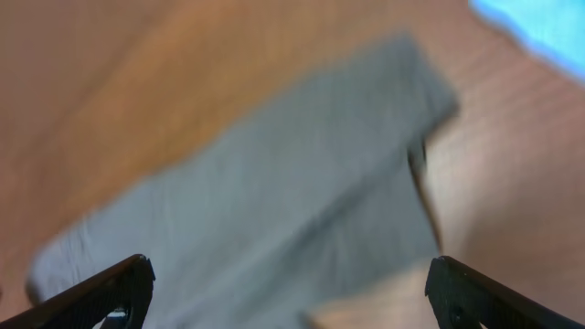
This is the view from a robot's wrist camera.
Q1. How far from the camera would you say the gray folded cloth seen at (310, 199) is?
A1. 25.4 cm.

